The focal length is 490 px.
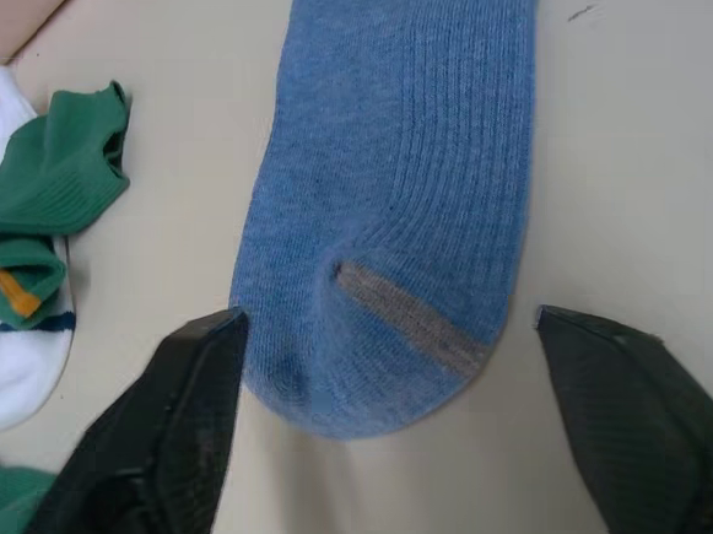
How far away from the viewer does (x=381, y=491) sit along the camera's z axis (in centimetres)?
10.8

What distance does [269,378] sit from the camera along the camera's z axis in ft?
0.413

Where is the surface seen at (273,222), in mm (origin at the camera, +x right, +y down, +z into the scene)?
(-25, -13, 142)

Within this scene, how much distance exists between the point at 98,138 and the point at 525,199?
20.2cm

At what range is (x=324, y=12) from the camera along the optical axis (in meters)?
0.159

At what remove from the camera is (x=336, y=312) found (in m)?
0.118

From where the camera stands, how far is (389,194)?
124mm

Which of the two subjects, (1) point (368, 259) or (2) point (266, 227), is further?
(2) point (266, 227)

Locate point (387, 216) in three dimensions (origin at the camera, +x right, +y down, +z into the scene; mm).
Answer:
(8, -13, 122)

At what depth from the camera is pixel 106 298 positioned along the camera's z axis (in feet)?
0.641

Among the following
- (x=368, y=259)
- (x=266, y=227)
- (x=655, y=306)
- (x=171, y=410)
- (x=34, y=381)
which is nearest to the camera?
(x=171, y=410)

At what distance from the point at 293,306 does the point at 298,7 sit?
0.108m

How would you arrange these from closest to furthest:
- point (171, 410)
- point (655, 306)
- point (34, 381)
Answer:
point (171, 410) < point (655, 306) < point (34, 381)

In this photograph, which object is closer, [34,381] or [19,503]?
[19,503]

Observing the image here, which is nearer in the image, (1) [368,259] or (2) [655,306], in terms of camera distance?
(2) [655,306]

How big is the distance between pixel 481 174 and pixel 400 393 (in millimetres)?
54

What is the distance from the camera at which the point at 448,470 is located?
10.1cm

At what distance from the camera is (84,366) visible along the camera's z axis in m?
0.190

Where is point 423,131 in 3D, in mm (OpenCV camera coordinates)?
(17, -35, 125)

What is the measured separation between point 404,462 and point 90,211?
7.17 inches

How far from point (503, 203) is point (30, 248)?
0.648 feet

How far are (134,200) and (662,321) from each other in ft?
0.648

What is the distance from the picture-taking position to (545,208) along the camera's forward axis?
108mm
